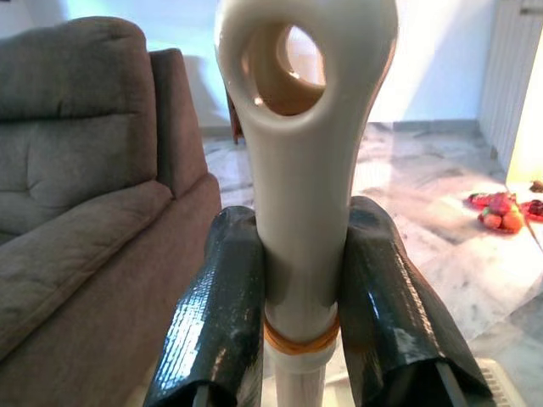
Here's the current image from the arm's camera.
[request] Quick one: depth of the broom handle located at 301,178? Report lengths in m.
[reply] It's 0.066 metres away.
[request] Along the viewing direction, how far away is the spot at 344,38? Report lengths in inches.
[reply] 2.9 inches.
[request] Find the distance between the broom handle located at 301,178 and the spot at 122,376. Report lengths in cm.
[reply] Approximately 93.9 centimetres.
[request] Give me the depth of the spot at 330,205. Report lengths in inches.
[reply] Roughly 2.8 inches.
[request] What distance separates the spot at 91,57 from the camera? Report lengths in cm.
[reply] About 81.3 centimetres.
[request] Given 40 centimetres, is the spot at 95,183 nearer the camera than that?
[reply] No
